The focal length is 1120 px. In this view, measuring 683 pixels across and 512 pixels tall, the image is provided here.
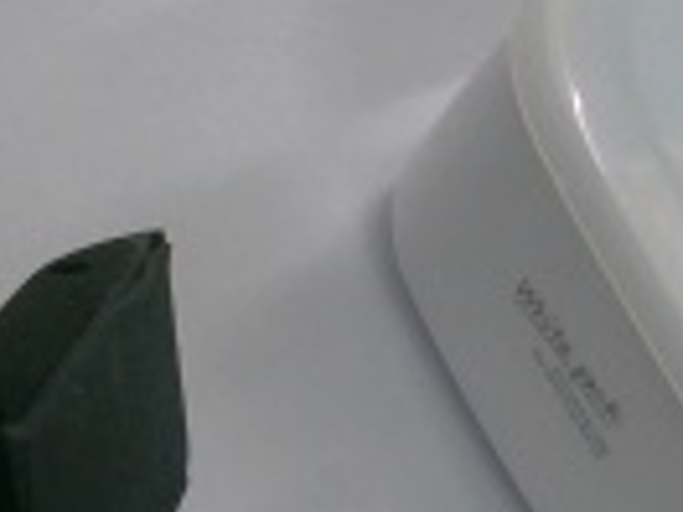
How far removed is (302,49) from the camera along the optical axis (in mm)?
216

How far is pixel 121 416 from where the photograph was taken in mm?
93

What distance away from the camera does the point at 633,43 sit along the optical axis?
0.154 m

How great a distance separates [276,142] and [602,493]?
8.5cm

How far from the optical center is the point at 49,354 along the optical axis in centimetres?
8.3

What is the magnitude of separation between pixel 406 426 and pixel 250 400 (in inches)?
1.09

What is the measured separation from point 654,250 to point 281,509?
72 mm

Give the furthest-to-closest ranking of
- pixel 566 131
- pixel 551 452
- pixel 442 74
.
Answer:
pixel 442 74, pixel 551 452, pixel 566 131

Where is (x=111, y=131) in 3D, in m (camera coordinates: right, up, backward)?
(-0.038, 0.020, -0.193)

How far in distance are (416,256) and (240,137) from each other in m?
0.039

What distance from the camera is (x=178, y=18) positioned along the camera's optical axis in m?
0.208

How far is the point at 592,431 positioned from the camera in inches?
6.53

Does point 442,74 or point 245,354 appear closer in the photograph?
point 245,354

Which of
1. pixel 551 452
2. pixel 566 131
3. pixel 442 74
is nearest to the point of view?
pixel 566 131

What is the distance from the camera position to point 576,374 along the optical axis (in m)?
0.164

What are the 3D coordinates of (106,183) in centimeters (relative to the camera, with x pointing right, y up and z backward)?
(-3.8, 1.2, -18.8)

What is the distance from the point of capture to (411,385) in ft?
0.636

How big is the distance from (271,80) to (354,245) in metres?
0.035

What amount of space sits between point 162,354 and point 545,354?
0.079 meters

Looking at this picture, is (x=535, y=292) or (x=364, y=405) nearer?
(x=535, y=292)

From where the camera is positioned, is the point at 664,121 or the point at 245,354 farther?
the point at 245,354

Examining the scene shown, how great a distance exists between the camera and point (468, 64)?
0.232m

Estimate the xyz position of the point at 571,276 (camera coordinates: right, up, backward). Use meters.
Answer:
(0.033, -0.003, -0.157)
